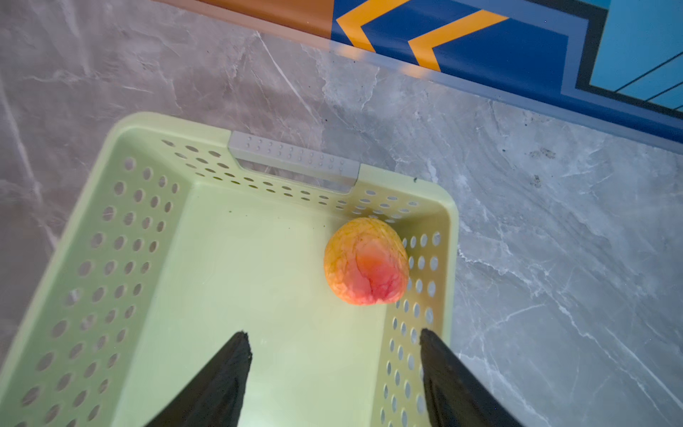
| the basket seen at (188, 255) L-R distance from jaws (cm; positive means right) | -12.3 |
| the peach L/R of the gripper | right |
| forward reach from the gripper tips to the basket (cm) | 9.9 |
